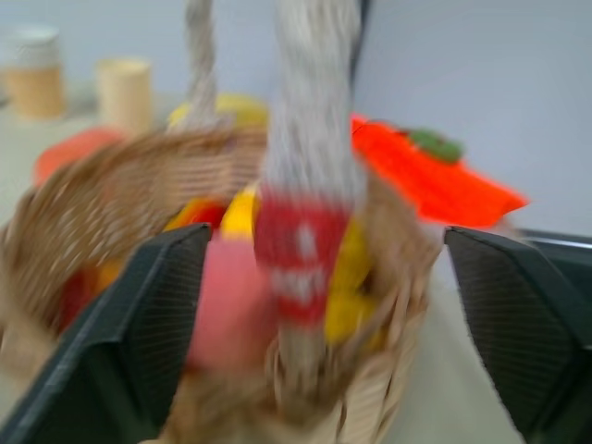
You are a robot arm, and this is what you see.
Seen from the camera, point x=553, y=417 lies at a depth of 0.063 metres.
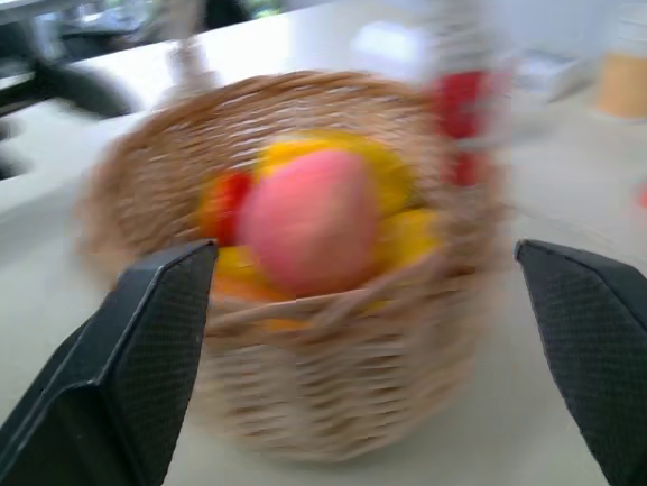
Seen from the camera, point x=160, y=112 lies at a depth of 0.249 metres.
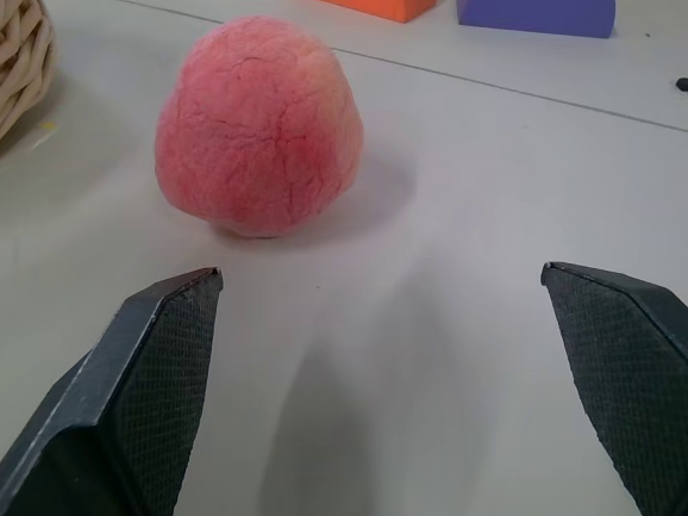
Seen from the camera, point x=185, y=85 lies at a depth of 0.137 metres.
